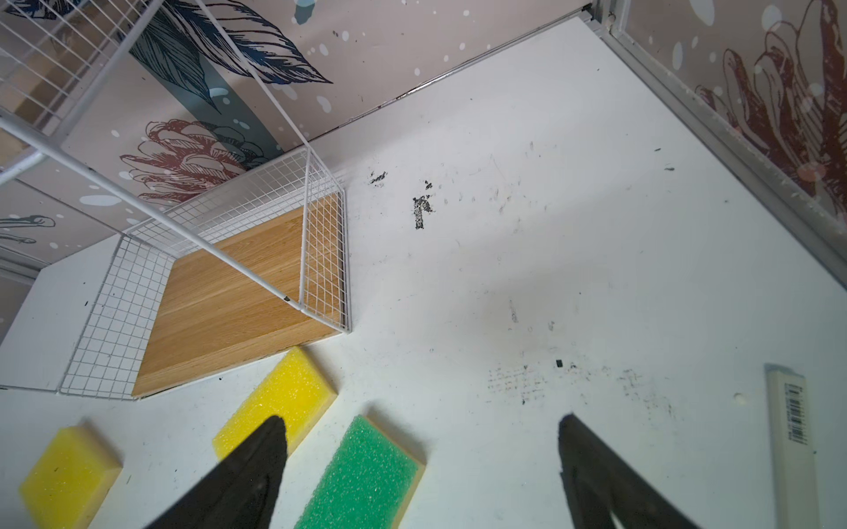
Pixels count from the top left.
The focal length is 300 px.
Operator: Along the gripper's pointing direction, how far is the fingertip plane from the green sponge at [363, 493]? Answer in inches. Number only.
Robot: 2.7
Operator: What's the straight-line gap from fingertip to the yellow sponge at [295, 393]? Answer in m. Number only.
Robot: 0.239
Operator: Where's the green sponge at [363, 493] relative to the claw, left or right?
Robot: left
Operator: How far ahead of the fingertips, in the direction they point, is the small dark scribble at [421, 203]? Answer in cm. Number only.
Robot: 29.8
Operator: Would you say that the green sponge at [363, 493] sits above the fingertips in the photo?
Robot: no
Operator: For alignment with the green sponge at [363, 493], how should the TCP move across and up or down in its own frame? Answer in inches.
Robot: left 1.7 and down 6.6
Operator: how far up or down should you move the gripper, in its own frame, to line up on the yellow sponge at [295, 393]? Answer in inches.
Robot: down 5.9
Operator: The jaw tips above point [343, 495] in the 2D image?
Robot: yes
